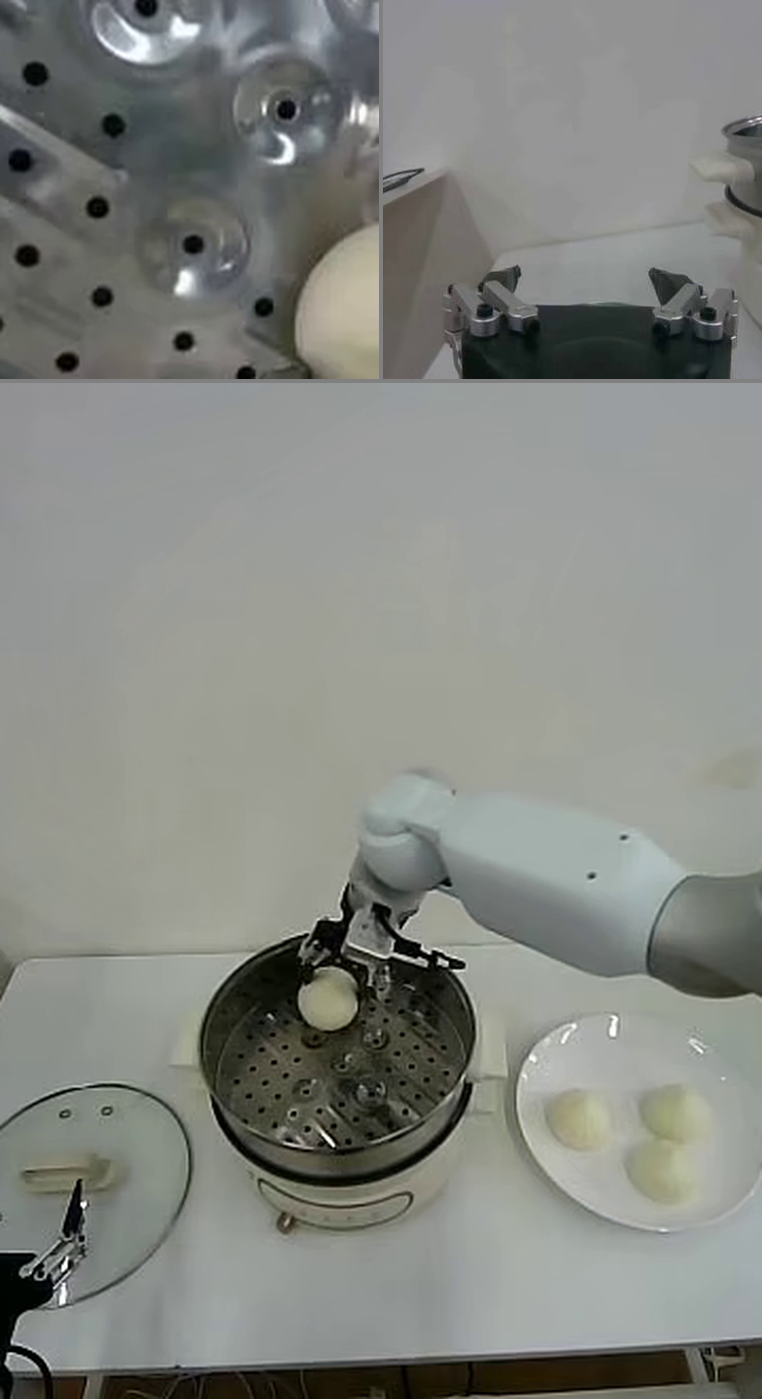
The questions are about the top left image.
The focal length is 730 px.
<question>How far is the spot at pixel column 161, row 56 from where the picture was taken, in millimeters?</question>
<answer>222 millimeters</answer>
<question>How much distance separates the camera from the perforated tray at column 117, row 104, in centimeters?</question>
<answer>22.4 centimeters</answer>
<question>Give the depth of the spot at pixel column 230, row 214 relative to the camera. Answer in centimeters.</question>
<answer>23.2 centimeters</answer>
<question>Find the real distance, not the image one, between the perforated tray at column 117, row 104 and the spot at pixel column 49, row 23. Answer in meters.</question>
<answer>0.028 meters</answer>
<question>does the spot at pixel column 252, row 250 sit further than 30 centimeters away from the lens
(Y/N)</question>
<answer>N</answer>
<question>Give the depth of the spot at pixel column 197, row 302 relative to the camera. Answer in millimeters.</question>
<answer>238 millimeters</answer>
